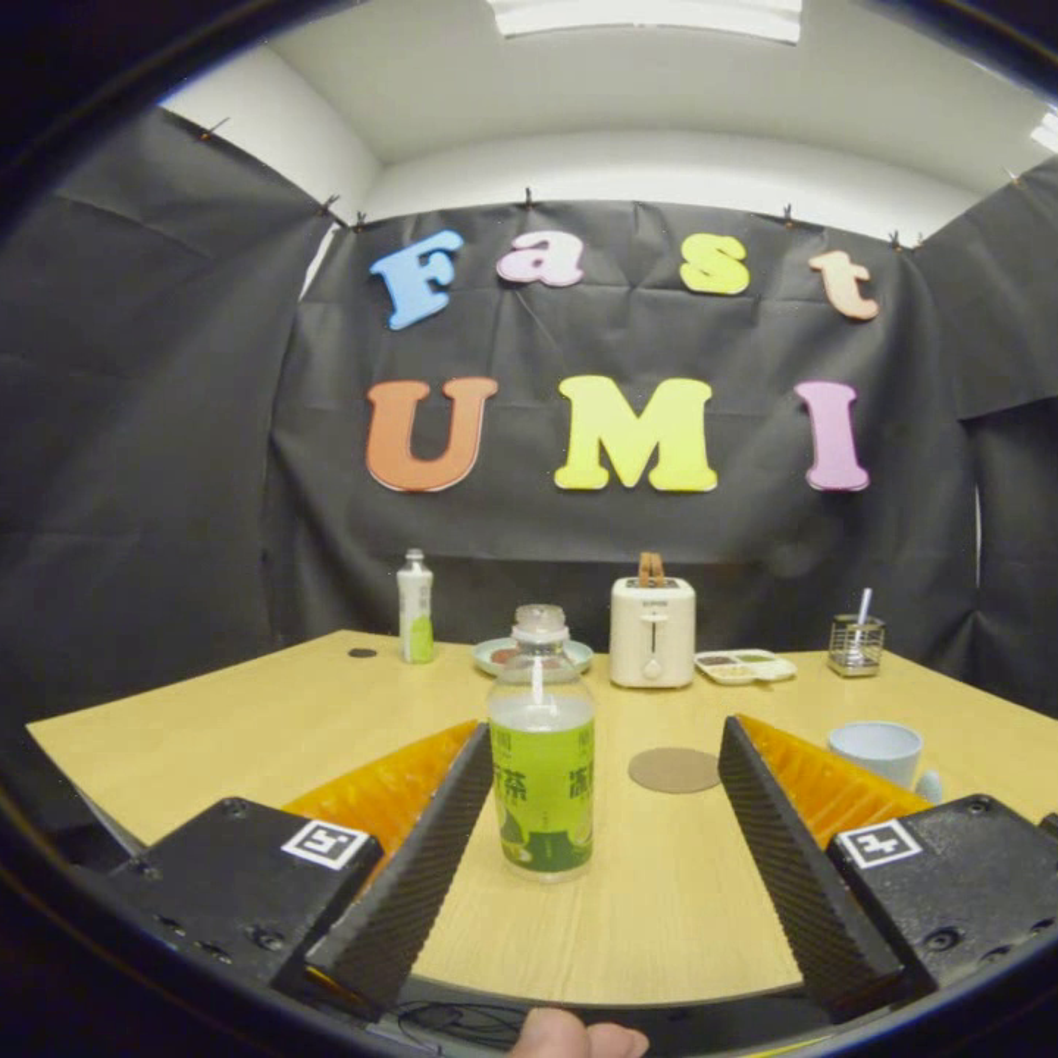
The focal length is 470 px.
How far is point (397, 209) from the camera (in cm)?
108.1
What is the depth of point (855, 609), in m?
0.95
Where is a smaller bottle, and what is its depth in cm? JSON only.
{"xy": [415, 607], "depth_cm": 72.0}
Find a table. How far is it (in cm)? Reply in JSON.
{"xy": [234, 720], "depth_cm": 36.3}
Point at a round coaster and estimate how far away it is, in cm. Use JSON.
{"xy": [675, 769], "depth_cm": 39.8}
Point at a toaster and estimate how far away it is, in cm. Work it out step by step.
Pixel: (651, 629)
Opposite edges: (611, 620), (696, 622)
Size in pixels = √((696 − 611)² + (622 − 620)²) = 85 px
Real size ≈ 12.5 cm
Depth = focal length × real size / size in pixels = 470 × 12.5 / 85 = 69.1 cm
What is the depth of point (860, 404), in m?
0.97
